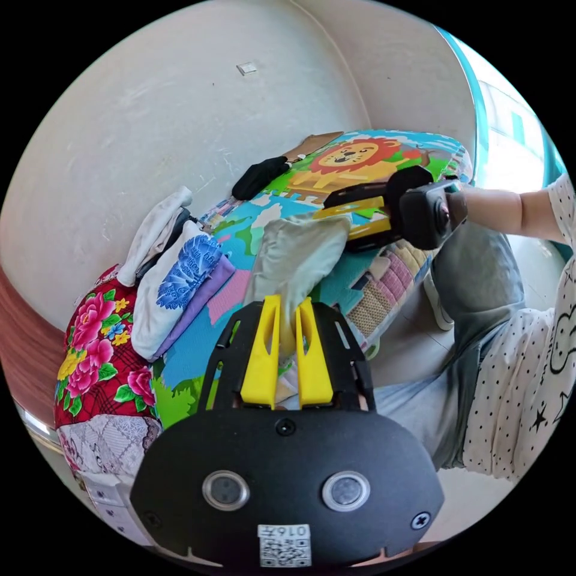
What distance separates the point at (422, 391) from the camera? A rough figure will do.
about 29 centimetres
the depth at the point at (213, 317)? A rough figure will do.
about 45 centimetres
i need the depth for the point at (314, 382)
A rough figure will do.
about 7 centimetres
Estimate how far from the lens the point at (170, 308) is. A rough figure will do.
about 40 centimetres
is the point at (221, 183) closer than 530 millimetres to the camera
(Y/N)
N
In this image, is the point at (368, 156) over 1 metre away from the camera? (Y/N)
N
